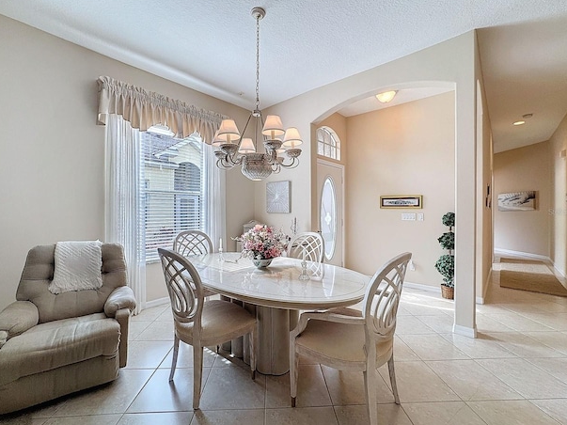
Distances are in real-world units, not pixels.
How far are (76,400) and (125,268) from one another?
1.02 meters

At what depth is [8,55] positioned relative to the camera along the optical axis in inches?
92.5

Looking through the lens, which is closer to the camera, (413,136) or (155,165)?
(155,165)

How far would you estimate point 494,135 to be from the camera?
6.15 metres

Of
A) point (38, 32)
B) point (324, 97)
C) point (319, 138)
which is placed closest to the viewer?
point (38, 32)

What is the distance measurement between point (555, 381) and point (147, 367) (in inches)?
125

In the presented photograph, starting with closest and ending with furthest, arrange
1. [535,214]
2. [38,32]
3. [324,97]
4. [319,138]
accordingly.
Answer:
[38,32] < [324,97] < [319,138] < [535,214]

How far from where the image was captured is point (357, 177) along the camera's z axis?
4839mm

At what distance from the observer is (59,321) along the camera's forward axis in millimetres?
2011

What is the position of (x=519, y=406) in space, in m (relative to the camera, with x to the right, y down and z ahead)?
(1.55, 1.27, 1.68)

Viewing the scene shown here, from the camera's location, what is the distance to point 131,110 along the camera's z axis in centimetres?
300

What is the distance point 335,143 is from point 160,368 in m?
4.27

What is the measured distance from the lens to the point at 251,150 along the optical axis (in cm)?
244

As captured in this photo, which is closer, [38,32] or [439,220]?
[38,32]

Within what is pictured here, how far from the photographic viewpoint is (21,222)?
2412 millimetres

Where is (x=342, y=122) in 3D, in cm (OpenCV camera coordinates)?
(114, -173, 490)

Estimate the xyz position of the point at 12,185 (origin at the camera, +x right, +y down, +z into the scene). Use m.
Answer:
(-2.51, -0.25, 2.36)

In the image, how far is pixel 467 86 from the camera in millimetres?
2577

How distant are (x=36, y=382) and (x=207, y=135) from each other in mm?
3150

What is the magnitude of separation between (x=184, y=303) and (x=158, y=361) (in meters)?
0.84

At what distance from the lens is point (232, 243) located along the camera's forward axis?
4.28 m

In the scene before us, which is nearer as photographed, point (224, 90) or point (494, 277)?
point (224, 90)

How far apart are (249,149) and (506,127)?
6155 millimetres
